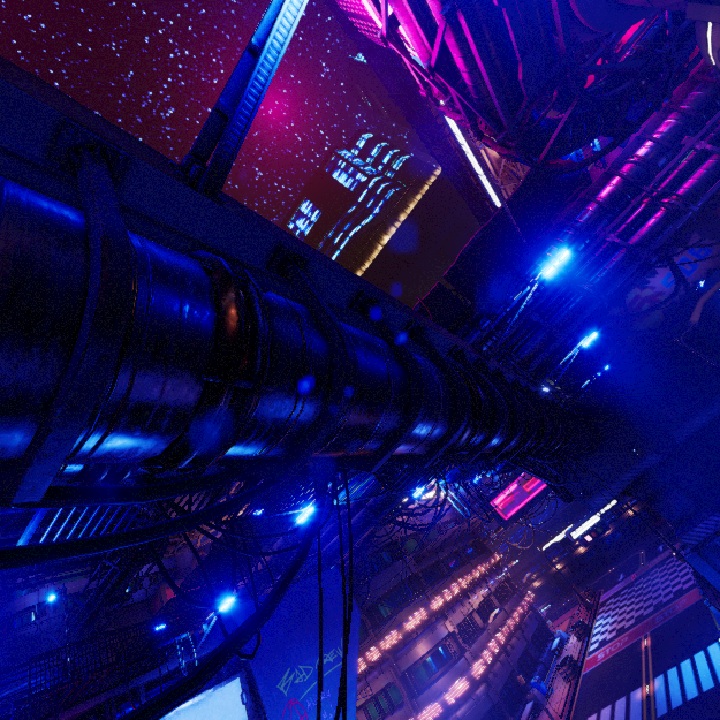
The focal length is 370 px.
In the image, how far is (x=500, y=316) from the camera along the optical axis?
9.66 m

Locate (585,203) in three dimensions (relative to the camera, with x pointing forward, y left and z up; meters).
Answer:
(19.75, -12.13, 8.42)

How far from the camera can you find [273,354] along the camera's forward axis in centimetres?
302

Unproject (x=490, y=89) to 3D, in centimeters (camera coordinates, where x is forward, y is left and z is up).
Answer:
(947, -336, 698)

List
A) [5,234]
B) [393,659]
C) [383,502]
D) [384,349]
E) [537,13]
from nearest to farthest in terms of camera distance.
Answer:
[5,234] → [384,349] → [537,13] → [383,502] → [393,659]

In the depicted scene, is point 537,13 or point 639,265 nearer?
point 537,13

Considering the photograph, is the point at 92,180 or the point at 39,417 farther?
the point at 92,180

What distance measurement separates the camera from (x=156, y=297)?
2.31 m

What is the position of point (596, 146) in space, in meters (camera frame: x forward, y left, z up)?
(17.47, -11.23, 10.14)

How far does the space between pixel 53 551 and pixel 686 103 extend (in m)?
26.6

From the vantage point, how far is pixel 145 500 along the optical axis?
10.3 ft

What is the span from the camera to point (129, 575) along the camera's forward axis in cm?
2575

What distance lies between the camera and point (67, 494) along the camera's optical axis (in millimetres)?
2743

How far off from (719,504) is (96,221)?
33380mm

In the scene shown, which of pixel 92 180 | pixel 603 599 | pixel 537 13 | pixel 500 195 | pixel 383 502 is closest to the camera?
pixel 92 180

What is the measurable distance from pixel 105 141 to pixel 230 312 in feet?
5.21

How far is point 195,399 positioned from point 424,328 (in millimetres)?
5019

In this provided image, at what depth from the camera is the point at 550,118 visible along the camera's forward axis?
12.7 meters

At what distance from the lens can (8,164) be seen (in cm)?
259

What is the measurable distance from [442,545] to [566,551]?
129 feet

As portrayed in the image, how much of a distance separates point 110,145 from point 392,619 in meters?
34.1

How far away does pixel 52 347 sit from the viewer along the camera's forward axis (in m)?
1.89

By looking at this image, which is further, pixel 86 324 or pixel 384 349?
pixel 384 349
